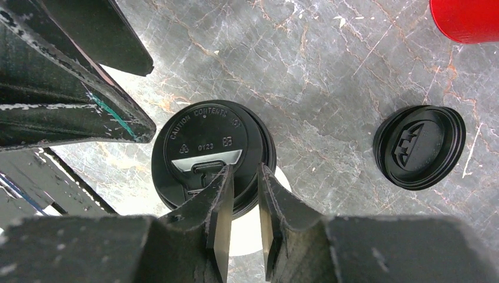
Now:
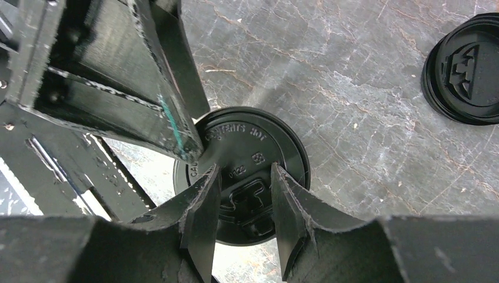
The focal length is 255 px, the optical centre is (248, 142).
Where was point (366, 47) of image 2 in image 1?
[336, 102]
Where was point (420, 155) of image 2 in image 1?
[358, 195]
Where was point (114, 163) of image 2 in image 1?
[77, 183]
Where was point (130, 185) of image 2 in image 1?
[97, 203]
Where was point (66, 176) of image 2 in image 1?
[20, 192]
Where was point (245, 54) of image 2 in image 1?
[220, 91]
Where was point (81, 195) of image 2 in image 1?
[42, 210]
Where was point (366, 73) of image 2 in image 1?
[332, 126]
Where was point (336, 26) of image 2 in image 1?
[314, 76]
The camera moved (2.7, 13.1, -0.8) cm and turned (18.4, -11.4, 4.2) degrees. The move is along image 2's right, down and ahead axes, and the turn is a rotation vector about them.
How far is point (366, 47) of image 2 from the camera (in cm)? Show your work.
Match in image 1: (336, 102)
Lens distortion: small
With the camera's turn undone = (336, 102) rotated by (-18.4, 11.4, -4.2) degrees = (397, 176)
Parallax in y = 176 - 47 = 129 px
Pixels from centre = 176 - 142 = 34 px
Depth = (focal length * move down - pixels from centre * move ahead) / parallax = (255 * 13.1 - 34 * (-0.8)) / 129 = (3340.5 - (-27.2)) / 129 = 3367.7 / 129 = 26.1 cm
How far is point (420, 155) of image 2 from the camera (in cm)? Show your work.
Match in image 1: (358, 195)
Lens distortion: small
With the camera's turn undone = (358, 195) rotated by (-18.4, 11.4, -4.2) degrees = (455, 291)
Parallax in y = 291 - 155 = 136 px
Pixels from centre = 291 - 142 = 149 px
Depth = (focal length * move down - pixels from centre * move ahead) / parallax = (255 * 13.1 - 149 * (-0.8)) / 136 = (3340.5 - (-119.2)) / 136 = 3459.7 / 136 = 25.4 cm
